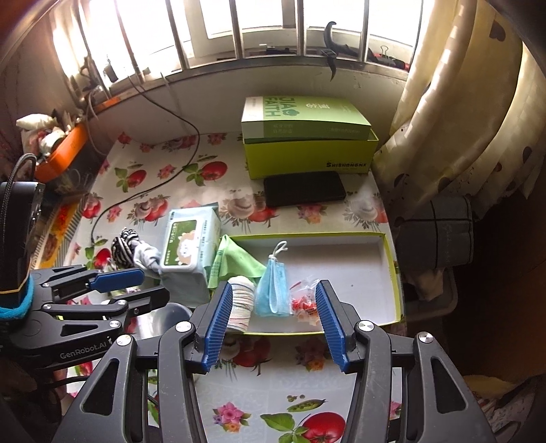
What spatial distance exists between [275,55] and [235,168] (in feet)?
0.985

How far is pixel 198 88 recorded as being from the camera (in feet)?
1.357

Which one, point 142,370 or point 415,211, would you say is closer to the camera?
point 142,370

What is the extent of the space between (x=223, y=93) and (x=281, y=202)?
1.058ft

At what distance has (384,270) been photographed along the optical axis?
317 millimetres

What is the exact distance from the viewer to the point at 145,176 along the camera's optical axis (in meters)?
0.498

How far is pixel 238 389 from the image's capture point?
0.817ft

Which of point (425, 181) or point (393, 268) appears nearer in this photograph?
point (393, 268)

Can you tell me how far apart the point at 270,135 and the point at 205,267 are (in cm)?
25.4

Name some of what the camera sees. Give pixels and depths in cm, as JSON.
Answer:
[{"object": "green carton", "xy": [300, 114], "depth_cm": 34.4}, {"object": "lime box", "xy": [309, 155], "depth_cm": 39.9}]

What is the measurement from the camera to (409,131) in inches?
12.43

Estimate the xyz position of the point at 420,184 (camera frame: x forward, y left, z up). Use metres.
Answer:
(0.397, -0.348, 0.111)

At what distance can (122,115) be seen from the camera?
0.444m

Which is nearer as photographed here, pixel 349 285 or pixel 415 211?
pixel 349 285

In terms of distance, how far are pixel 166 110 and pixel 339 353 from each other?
64.1 centimetres

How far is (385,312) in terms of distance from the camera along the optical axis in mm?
285

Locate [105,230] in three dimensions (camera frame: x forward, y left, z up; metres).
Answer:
(0.415, 0.429, 0.003)

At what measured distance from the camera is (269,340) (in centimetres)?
28.8
